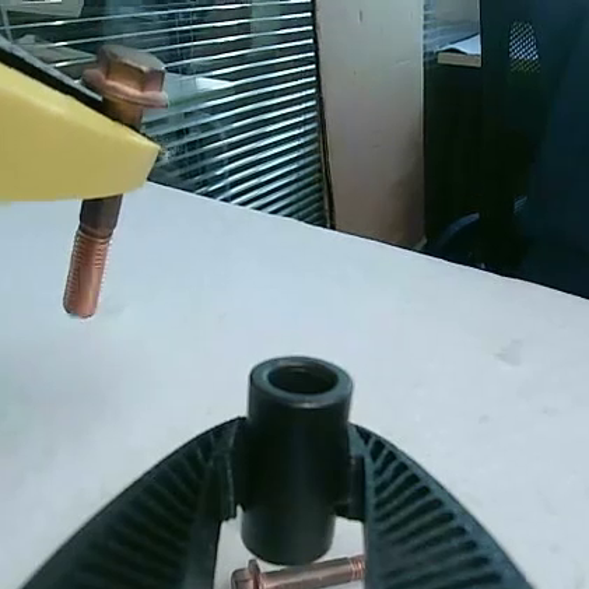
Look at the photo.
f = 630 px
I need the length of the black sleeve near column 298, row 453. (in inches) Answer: Approximately 1.7 inches
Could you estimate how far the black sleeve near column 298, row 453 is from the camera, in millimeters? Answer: Approximately 119 millimeters
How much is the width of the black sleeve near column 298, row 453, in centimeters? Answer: Approximately 2.1 centimeters
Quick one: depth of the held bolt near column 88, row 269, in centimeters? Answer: Approximately 17.4 centimeters
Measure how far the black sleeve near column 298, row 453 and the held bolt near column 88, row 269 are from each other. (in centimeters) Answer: Approximately 9.0 centimeters
